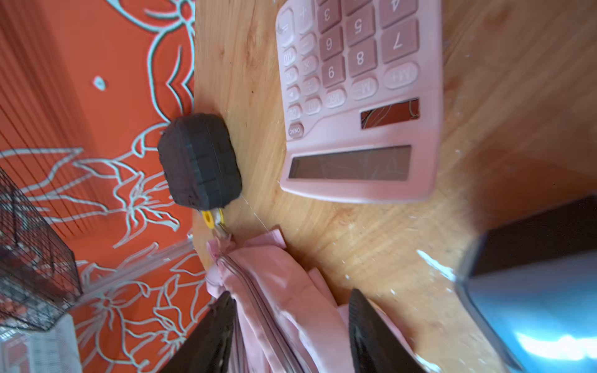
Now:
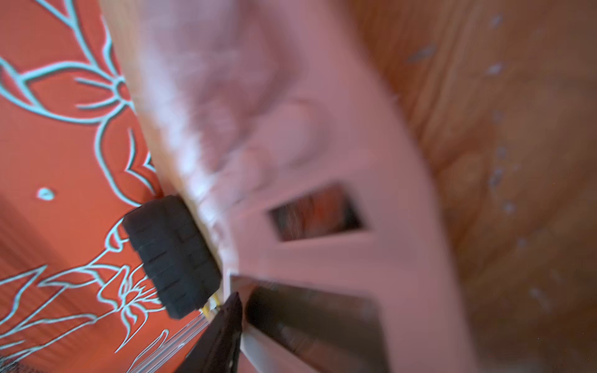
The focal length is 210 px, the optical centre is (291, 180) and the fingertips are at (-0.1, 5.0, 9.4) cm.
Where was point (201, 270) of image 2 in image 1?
[231, 178]
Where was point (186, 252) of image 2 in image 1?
[223, 161]
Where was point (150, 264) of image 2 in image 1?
[196, 160]
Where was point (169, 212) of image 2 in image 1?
[214, 126]
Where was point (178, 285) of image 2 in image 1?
[214, 183]
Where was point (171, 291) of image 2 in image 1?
[207, 185]
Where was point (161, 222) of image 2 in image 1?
[207, 131]
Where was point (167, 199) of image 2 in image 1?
[211, 116]
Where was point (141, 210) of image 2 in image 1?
[194, 116]
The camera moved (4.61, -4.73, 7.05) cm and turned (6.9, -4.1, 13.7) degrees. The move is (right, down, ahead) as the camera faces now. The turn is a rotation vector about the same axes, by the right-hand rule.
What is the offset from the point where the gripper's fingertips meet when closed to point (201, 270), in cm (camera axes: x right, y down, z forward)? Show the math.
Same point in image 1: (231, 178)
Lens distortion: small, but non-square pixels can throw off triangulation
Depth by eye ≈ 26.0 cm
Right of the camera ≈ -11.2 cm
Down from the camera ≈ 10.5 cm
Offset = (right, down, depth) − fingertips = (-11.2, 10.5, 26.0) − (-0.1, 5.0, 9.4) = (-11.1, 5.5, 16.6) cm
Between the fingers? no
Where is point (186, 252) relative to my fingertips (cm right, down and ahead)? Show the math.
Same point in image 1: (223, 161)
Lens distortion: small
Without the rotation = (223, 161) rotated by (-6.9, 4.1, -13.7) degrees = (240, 201)
Shift in x = 240 − 186 = 54 px
Pixels from centre = 240 − 291 = -51 px
Depth = (focal length × move right − pixels from centre × move ahead) / shift = (210 × 4.61 − (-51) × 7.05) / 54 = (968.1 − (-359.55)) / 54 = 1327.65 / 54 = 24.6 cm
Right of the camera ≈ -12.3 cm
Down from the camera ≈ 8.0 cm
Offset = (right, down, depth) − fingertips = (-12.3, 8.0, 24.6) − (-0.1, 5.0, 9.4) = (-12.2, 3.0, 15.2) cm
Between the fingers? no
